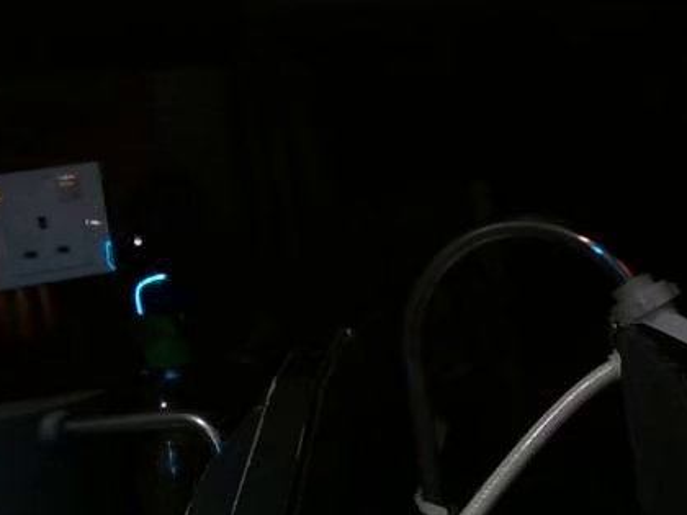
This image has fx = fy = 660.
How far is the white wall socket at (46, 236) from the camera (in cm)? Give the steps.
Actual span ≈ 7.9 cm
Edge pixels: (36, 170), (53, 280)
Span in pixels = sqrt((53 - 36)^2 + (280 - 170)^2) = 111 px
Depth = focal length * actual span / span in pixels = 660 * 7.9 / 111 = 47.0 cm
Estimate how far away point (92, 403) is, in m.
0.357
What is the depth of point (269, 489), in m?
0.069
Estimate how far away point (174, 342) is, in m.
0.425
